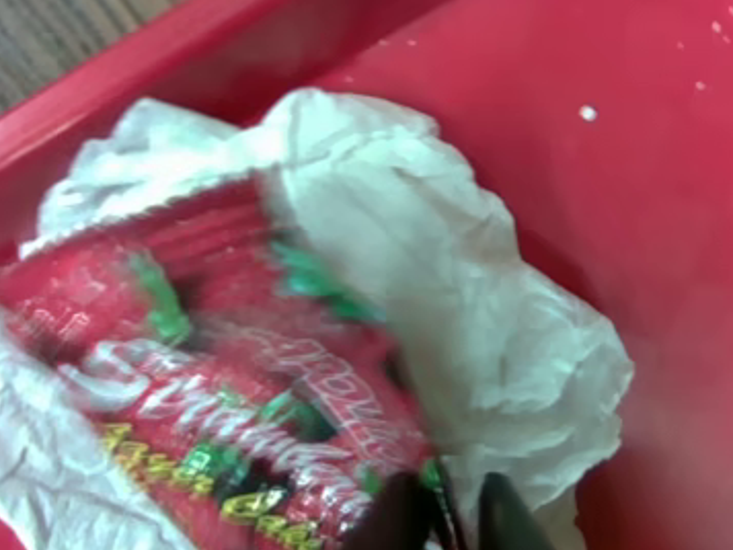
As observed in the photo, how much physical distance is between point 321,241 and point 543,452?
0.05 meters

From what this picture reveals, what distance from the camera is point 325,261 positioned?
9.0 cm

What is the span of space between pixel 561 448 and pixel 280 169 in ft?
0.19

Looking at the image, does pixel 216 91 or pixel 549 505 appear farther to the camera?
pixel 549 505

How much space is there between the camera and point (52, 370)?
0.09 meters

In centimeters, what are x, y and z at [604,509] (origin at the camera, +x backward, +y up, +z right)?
(-12.4, -4.6, 4.6)

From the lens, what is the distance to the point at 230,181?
0.09 m

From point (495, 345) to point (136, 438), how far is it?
0.05 m

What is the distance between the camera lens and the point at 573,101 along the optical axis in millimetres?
96

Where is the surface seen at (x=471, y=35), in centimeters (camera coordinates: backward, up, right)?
(-9.3, 3.4, 1.5)

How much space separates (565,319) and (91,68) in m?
0.07

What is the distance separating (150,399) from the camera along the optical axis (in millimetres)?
90

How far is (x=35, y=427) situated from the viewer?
0.10m

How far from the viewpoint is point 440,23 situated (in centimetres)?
9.3

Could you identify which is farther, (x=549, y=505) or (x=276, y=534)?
(x=549, y=505)

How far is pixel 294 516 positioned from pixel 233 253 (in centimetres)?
3.5

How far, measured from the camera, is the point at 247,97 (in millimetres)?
92

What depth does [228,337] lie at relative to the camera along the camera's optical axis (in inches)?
3.44

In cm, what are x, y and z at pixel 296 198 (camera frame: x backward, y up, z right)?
(-8.9, 1.0, -0.9)

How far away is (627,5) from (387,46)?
1.37 inches

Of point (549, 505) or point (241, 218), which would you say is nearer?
point (241, 218)
